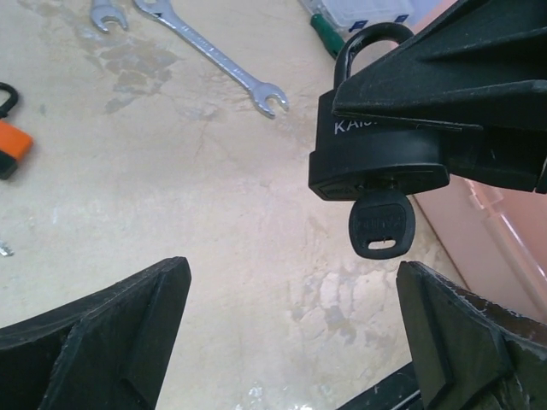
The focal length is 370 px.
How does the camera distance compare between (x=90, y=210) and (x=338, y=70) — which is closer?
(x=338, y=70)

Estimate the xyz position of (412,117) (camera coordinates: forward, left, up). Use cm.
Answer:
(13.3, -5.2, 3.3)

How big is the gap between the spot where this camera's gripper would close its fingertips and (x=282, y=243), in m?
0.27

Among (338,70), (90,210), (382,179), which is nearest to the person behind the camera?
(382,179)

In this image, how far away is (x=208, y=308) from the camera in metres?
0.36

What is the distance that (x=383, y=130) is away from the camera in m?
0.14

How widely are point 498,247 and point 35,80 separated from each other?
540 millimetres

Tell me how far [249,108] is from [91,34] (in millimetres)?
186

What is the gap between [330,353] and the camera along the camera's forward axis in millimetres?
393

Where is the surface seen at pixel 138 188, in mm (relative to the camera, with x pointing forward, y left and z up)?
(380, 132, 16)

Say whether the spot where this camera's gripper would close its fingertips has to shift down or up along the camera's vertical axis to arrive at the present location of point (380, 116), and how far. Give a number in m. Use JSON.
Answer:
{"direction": "up", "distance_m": 0.060}

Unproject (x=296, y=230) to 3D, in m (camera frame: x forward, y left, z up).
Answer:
(0.433, -0.028, -0.030)

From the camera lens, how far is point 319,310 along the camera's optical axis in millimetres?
406

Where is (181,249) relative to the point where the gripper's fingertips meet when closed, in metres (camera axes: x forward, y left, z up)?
(0.225, 0.097, -0.019)

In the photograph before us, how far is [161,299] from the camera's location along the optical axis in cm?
12.5

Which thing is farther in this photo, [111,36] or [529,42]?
[111,36]

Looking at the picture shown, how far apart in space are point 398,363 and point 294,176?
25.8 cm

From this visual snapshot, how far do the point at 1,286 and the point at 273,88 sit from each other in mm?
356

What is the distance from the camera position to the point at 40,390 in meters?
0.07

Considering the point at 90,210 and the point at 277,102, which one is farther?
the point at 277,102

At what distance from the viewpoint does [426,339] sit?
10.6cm

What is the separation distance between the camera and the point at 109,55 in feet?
1.38

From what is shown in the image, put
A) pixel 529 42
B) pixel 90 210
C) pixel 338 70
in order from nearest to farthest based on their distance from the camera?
pixel 529 42
pixel 338 70
pixel 90 210

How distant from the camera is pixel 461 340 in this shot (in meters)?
0.08

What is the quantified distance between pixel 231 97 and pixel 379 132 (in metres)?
0.35

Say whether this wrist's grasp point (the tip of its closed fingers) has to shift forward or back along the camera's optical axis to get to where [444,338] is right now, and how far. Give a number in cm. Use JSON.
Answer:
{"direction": "back", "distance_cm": 5.5}

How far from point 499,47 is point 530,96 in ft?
0.08
